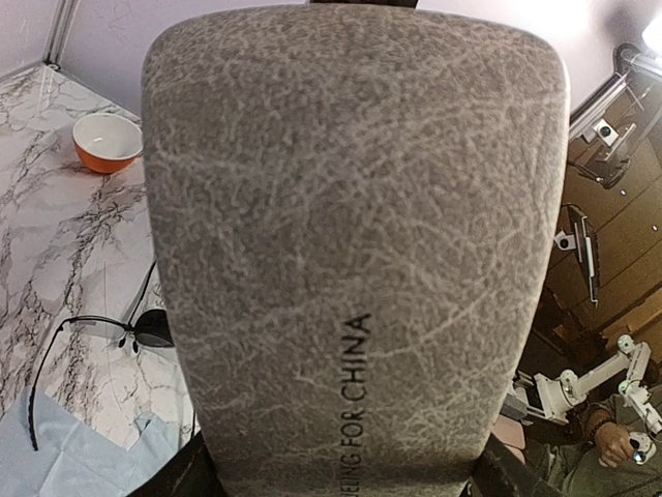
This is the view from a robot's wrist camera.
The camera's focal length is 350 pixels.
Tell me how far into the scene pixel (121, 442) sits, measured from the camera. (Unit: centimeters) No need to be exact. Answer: Estimated at 26 cm.
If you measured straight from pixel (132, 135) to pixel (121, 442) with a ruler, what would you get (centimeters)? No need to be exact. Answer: My estimate is 44 cm.
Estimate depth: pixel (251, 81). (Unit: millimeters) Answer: That's 47 mm.
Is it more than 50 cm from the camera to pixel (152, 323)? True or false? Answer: False
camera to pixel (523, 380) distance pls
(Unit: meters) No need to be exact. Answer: The depth is 0.86 m.
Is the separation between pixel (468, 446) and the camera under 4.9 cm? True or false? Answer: False
